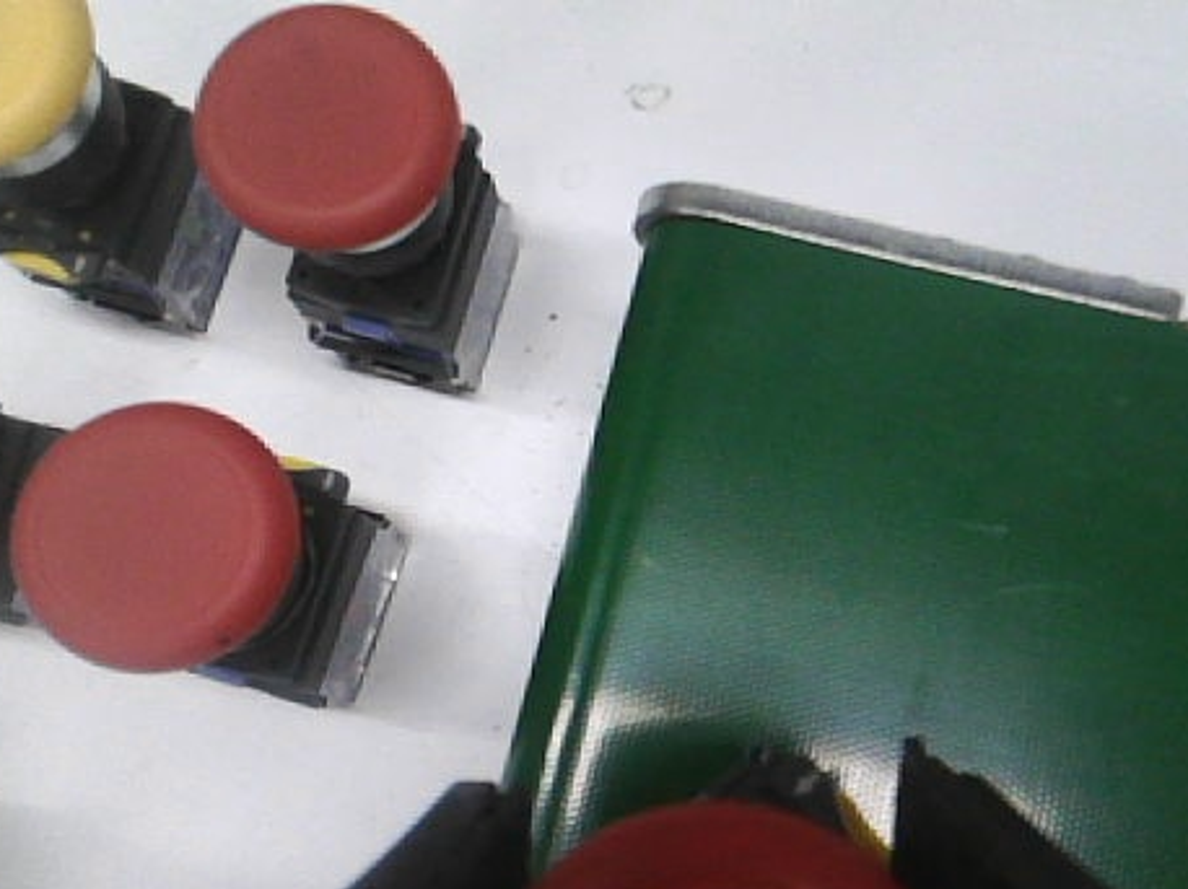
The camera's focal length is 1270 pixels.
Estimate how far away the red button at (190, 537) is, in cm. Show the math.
True size ≈ 3.8 cm
Endpoints: (14, 537), (302, 537)
Size in the image = 302 - 14 = 288 px
Depth = focal length × true size / size in the image = 1270 × 3.8 / 288 = 16.8 cm
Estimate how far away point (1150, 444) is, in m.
0.183
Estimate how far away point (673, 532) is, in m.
0.180
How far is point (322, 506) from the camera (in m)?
0.209
